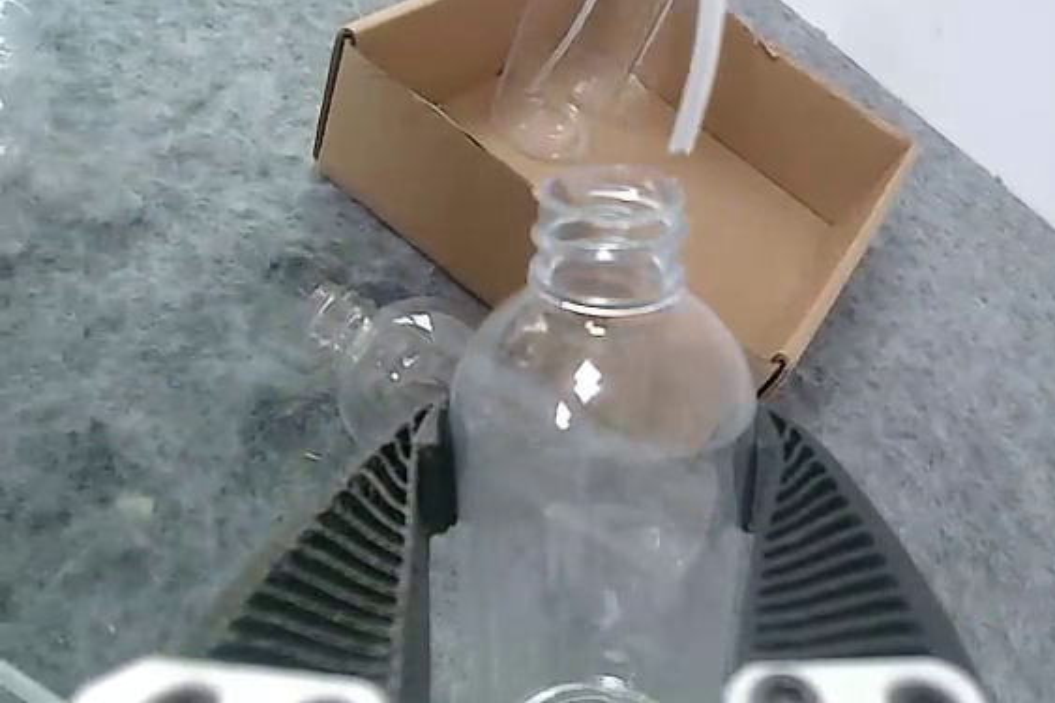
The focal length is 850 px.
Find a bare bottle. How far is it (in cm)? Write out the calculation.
Location: (386, 357)
Edges: (337, 370), (461, 322)
Apparent size = sqrt((461 - 337)**2 + (370 - 322)**2) = 133 px
Actual size ~ 3.4 cm
Distance from the camera = focal length * actual size / apparent size = 850 * 3.4 / 133 = 21.7 cm
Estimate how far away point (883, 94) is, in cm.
42.5
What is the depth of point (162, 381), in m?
0.193
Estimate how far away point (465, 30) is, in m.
0.270
